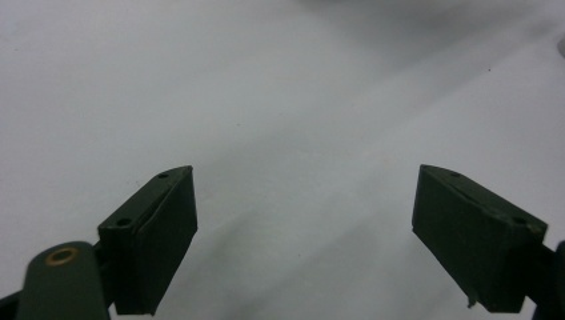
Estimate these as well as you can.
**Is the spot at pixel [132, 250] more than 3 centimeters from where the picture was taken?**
Yes.

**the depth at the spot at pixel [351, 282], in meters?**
0.109 meters.

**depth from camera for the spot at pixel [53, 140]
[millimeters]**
145 millimeters.

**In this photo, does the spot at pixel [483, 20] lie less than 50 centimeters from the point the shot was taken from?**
Yes.

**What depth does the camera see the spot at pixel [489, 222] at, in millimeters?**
65 millimeters.

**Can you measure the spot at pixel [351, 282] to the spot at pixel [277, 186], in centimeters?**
5.0 centimeters.

